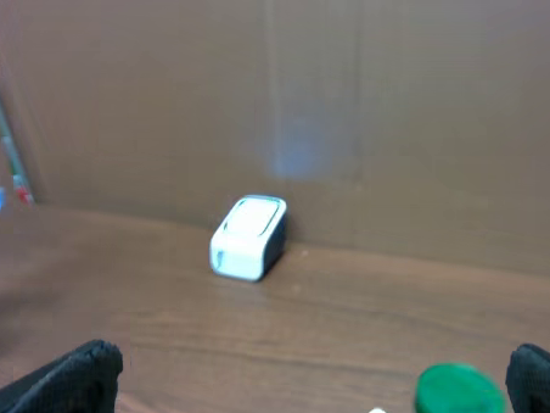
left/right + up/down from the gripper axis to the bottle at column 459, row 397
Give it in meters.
Right 0.105 meters and down 0.180 meters.

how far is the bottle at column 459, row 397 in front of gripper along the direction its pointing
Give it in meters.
0.146 meters.

